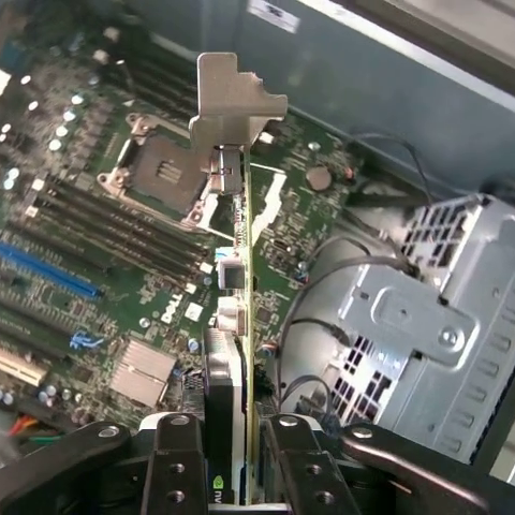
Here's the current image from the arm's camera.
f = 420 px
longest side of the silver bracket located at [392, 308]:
8.6cm.
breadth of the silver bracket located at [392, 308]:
5.0cm.
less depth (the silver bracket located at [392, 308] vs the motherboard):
The silver bracket.
